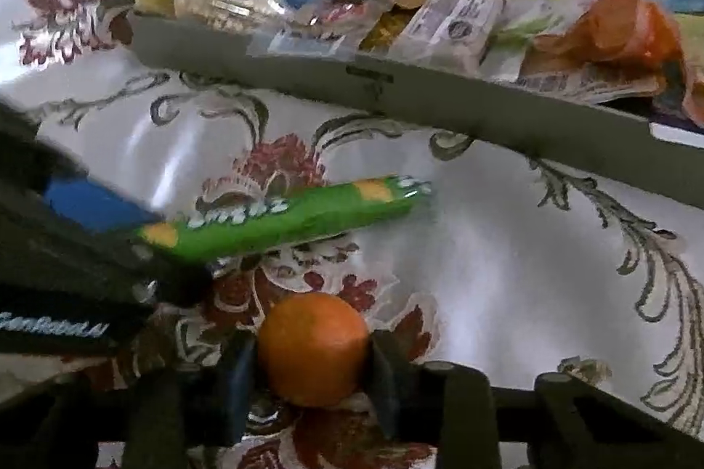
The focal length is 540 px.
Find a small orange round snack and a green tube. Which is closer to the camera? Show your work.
Small orange round snack: at (314, 340), depth ≈ 13.0 cm
Green tube: at (326, 210), depth ≈ 19.7 cm
Compare the depths: 13.0 < 19.7
Closer: small orange round snack
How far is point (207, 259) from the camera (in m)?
0.184
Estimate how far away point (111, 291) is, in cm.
11.5
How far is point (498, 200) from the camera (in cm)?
20.1
